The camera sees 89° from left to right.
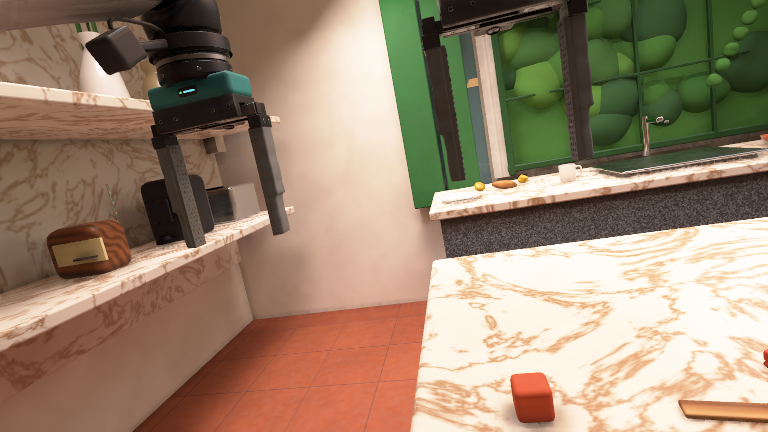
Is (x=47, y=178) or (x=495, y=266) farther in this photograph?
(x=47, y=178)

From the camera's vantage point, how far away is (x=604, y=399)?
0.56 metres

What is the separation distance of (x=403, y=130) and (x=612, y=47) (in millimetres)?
1544

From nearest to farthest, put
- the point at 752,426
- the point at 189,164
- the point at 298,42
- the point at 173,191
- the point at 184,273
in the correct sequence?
1. the point at 173,191
2. the point at 752,426
3. the point at 184,273
4. the point at 189,164
5. the point at 298,42

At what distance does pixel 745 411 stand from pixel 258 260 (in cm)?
336.9

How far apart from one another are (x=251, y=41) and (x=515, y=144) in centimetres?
220.4

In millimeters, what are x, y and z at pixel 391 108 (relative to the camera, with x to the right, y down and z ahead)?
(58, -828, 3041)

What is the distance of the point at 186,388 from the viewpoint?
8.504 ft

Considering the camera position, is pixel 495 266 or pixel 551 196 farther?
pixel 551 196

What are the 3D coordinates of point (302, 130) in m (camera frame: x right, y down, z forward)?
(-0.658, -0.690, 3.186)

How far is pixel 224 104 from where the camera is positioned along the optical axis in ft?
1.12

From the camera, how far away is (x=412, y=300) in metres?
3.31

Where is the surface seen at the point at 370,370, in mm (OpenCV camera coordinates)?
(-82, 937, 2395)

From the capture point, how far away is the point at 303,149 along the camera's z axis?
3215 millimetres

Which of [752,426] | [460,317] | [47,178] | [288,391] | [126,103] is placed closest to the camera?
[752,426]

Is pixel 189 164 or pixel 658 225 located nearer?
pixel 658 225

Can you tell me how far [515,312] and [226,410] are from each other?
6.693ft

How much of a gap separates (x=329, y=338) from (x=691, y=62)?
311.2 cm

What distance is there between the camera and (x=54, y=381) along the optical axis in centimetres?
186.5

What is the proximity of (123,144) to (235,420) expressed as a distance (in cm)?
169.1

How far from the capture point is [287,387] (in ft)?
7.81

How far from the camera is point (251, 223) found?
7.763ft

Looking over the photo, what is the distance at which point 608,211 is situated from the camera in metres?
2.03
